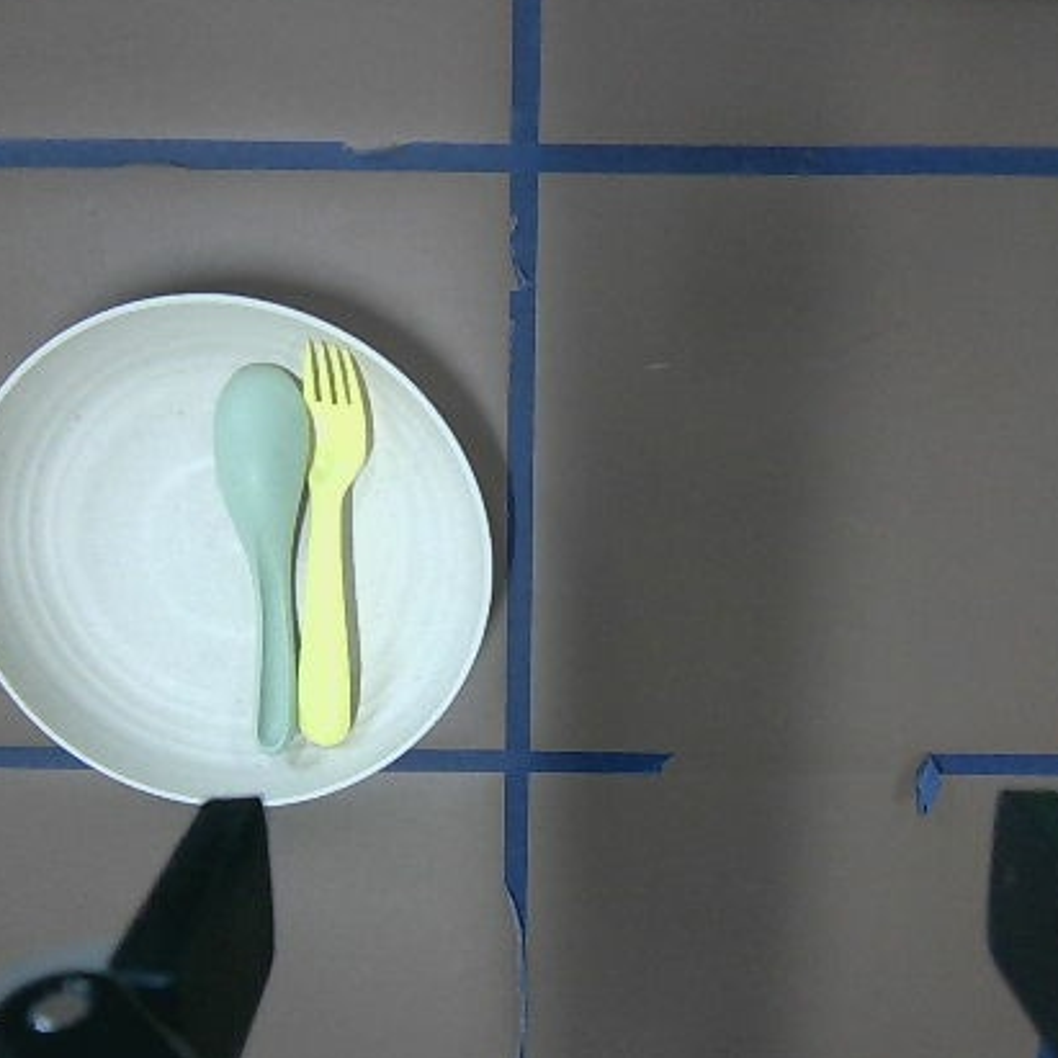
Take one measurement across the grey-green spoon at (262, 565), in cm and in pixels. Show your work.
Physical size ~ 15.1 cm
Edge pixels: (262, 364), (262, 747)
Apparent size = 747 - 364 = 383 px
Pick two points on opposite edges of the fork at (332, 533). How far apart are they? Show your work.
Physical size ~ 15.7 cm
Edge pixels: (329, 745), (335, 346)
Apparent size = sqrt((335 - 329)**2 + (745 - 346)**2) = 399 px
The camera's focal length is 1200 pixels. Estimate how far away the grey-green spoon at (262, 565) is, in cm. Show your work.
Distance = focal length * physical size / apparent size = 1200 * 15.1 / 383 = 47.3 cm
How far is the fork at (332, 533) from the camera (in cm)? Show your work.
Distance = focal length * physical size / apparent size = 1200 * 15.7 / 399 = 47.2 cm
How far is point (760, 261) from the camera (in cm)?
43.8
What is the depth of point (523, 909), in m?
0.52
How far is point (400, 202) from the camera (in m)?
0.43
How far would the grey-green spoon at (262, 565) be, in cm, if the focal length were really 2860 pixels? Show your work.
Distance = focal length * physical size / apparent size = 2860 * 15.1 / 383 = 112.8 cm
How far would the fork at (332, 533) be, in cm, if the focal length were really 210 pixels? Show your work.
Distance = focal length * physical size / apparent size = 210 * 15.7 / 399 = 8.3 cm
